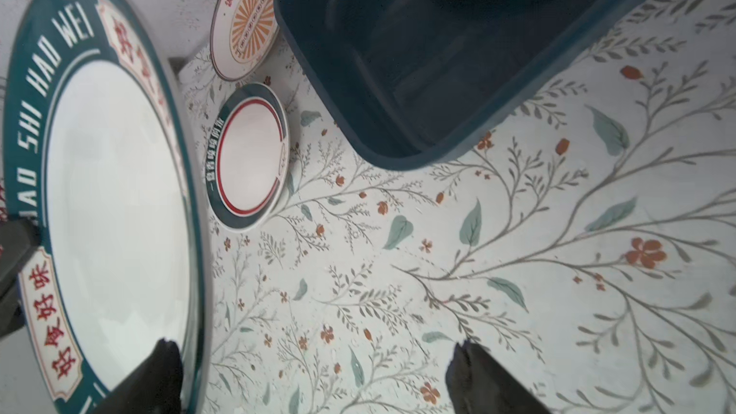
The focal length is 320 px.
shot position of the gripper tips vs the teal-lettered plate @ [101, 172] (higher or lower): lower
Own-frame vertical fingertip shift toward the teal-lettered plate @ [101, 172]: up
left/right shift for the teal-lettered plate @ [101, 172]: 9.9 centimeters left
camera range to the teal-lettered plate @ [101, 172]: 14.7 centimeters
